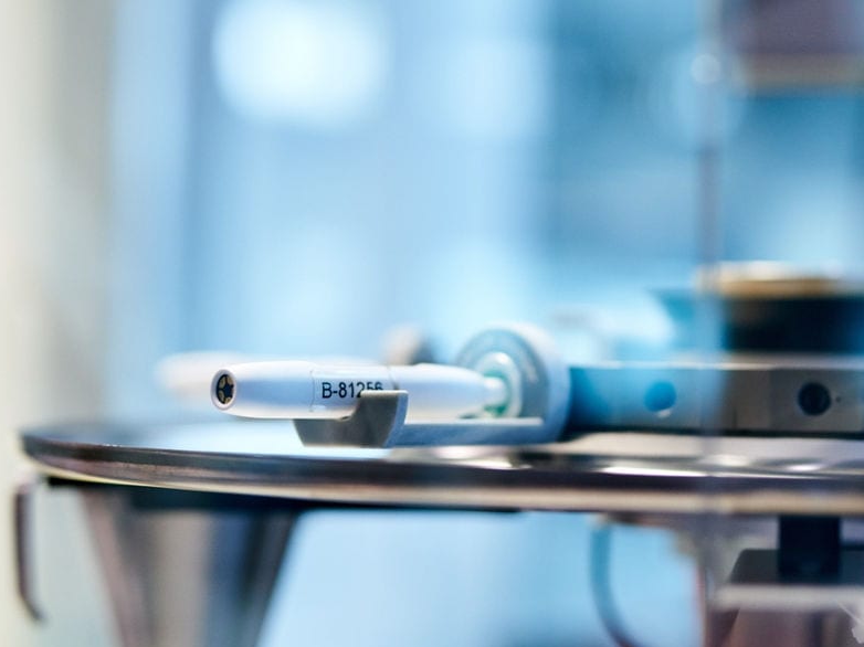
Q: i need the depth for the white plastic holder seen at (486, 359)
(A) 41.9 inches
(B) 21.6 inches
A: B
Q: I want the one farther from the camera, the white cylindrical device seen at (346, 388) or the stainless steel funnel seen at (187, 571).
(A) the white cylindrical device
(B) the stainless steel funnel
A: B
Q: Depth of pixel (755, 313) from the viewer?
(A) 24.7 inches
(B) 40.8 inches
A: A
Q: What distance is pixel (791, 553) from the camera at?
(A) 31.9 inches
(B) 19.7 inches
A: B
